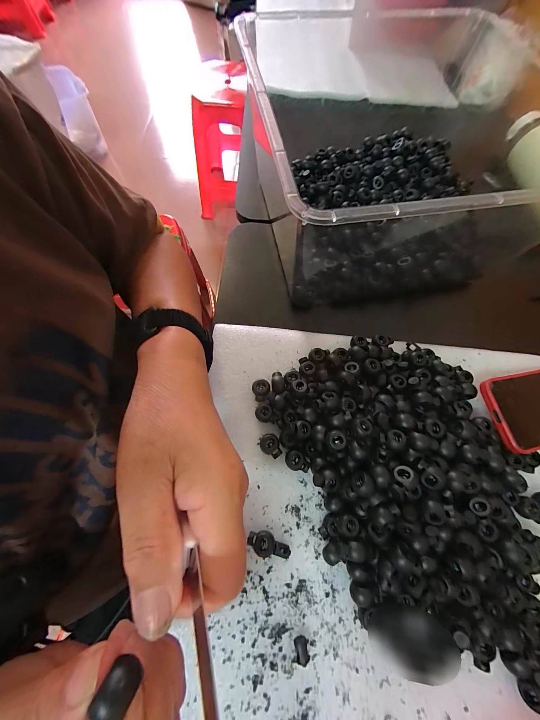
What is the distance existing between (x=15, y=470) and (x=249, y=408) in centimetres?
17.1

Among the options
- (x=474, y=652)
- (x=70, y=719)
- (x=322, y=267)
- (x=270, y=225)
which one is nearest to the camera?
(x=70, y=719)

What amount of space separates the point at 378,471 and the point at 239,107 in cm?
125.5

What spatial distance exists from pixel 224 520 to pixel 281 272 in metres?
0.291

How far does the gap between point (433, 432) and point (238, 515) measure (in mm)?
180

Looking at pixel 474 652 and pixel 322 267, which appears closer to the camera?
pixel 474 652

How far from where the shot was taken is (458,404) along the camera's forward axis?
0.234 metres

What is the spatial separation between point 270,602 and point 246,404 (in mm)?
158

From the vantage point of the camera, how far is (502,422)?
9.30 inches

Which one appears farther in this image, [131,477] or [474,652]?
[474,652]

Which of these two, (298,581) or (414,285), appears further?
(414,285)

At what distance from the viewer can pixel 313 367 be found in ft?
0.863

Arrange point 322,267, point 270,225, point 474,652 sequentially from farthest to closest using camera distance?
1. point 270,225
2. point 322,267
3. point 474,652

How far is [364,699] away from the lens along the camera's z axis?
0.184 m

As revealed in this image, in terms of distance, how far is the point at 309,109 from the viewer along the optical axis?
0.458m

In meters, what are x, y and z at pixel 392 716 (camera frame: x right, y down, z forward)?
(0.087, 0.252, 0.182)

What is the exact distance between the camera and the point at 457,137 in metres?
0.484

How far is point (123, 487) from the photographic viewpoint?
0.116 m

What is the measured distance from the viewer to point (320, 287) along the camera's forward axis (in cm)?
30.8

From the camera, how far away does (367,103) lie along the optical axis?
45.5 centimetres

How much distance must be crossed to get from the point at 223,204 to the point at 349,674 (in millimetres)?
1503

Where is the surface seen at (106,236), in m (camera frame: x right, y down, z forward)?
(-0.126, -0.095, 0.197)

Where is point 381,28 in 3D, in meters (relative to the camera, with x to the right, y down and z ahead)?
(0.211, -0.629, 0.488)
